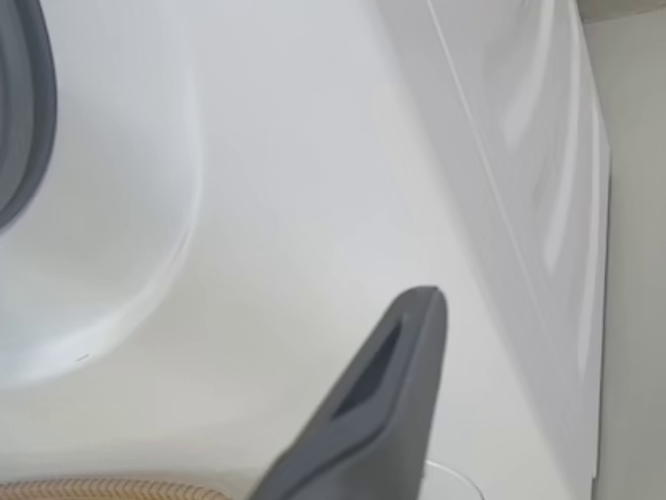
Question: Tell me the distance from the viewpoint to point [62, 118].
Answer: The camera is separated from point [62, 118] by 35.4 centimetres.

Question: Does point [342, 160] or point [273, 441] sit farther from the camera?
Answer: Between point [342, 160] and point [273, 441], the more distant from the lens is point [273, 441].

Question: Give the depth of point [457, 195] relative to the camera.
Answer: The distance between the lens and point [457, 195] is 30.5 centimetres.

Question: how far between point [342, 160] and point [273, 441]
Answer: From point [342, 160] to point [273, 441] it is 19.8 centimetres.

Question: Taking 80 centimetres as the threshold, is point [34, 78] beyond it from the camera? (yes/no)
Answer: no

